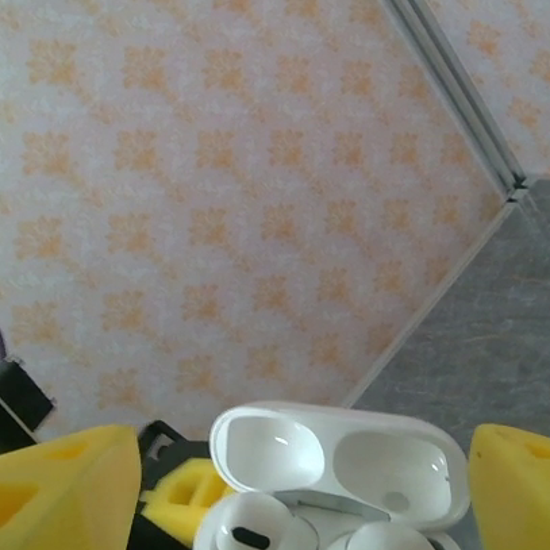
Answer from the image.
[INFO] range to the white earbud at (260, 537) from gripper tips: 3 cm.
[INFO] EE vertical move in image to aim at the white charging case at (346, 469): Down.
